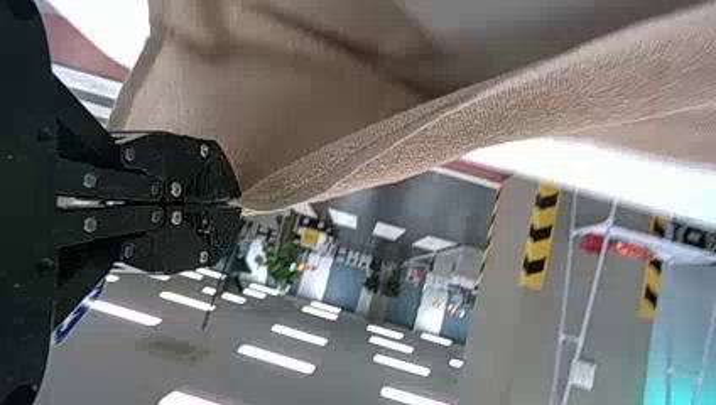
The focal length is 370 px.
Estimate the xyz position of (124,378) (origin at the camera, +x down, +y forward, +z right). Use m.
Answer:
(1.849, 3.771, -2.487)

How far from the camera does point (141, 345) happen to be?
4859 mm

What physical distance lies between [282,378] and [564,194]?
4572 mm

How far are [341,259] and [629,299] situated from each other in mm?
12806

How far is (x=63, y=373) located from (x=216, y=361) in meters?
1.817

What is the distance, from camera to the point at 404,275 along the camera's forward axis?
1395.9 centimetres

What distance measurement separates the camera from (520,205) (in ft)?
7.772

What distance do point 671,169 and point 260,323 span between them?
8.638m

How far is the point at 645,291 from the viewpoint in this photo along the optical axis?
6.477ft

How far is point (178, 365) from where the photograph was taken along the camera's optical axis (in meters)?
4.534

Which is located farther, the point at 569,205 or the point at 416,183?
the point at 416,183

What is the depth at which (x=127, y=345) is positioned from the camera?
473.1 cm

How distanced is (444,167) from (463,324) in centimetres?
1137.2

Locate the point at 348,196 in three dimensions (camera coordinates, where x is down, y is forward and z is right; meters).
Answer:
(-0.062, 5.152, -0.209)

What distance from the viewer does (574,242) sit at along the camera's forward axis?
1.991m

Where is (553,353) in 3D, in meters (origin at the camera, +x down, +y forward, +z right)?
(0.801, 1.909, 0.994)

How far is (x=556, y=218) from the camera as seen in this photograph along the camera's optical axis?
2039mm

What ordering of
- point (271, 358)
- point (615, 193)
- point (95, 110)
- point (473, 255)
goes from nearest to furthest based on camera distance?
1. point (615, 193)
2. point (95, 110)
3. point (271, 358)
4. point (473, 255)

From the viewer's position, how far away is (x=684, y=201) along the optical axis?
17.21 inches

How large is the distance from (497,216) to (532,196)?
1.713 feet

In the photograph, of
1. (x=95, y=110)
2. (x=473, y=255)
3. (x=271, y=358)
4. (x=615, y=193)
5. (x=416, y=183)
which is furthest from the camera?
(x=473, y=255)

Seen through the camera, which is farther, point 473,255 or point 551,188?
point 473,255

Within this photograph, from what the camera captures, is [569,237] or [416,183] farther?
[416,183]
